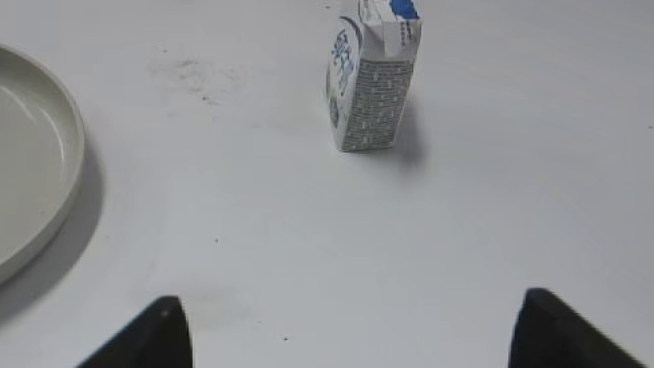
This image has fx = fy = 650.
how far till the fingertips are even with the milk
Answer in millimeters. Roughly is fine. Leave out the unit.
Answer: 287
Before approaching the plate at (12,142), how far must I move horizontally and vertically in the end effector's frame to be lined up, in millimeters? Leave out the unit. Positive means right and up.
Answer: (-206, -57)
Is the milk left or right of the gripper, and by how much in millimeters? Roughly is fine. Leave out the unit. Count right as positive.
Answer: 15
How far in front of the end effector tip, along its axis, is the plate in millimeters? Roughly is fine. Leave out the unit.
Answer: 295
